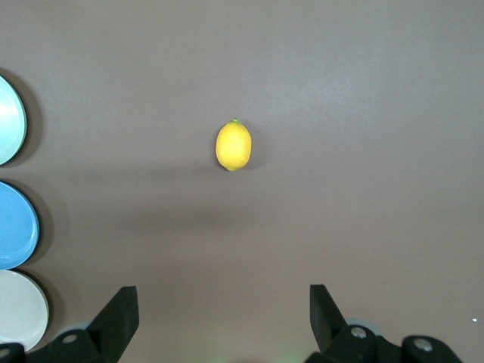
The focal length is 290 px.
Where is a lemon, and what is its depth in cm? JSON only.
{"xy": [234, 141], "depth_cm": 52.5}
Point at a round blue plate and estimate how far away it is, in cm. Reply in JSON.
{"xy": [19, 221], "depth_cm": 59.1}
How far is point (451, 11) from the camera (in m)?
0.517
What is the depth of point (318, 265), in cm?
62.7
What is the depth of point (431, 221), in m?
0.599
